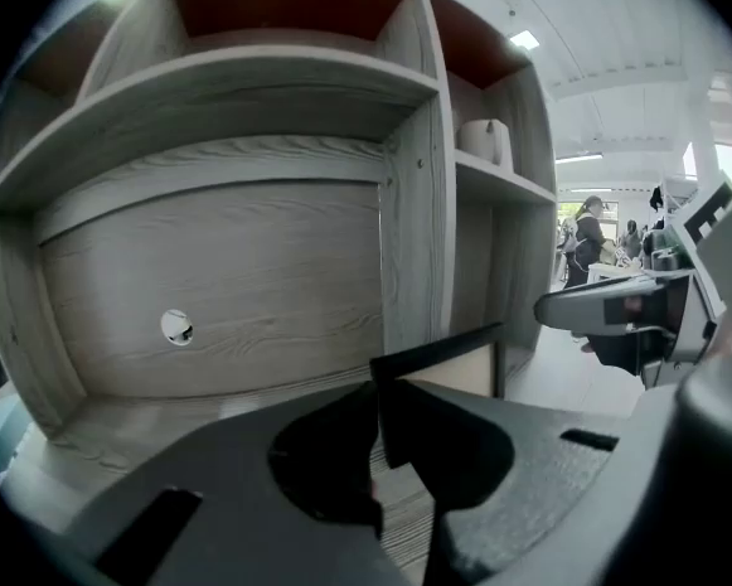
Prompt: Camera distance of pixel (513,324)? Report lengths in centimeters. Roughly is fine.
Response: approximately 32 cm

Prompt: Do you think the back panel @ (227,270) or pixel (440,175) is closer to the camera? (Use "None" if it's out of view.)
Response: pixel (440,175)

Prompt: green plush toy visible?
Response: no

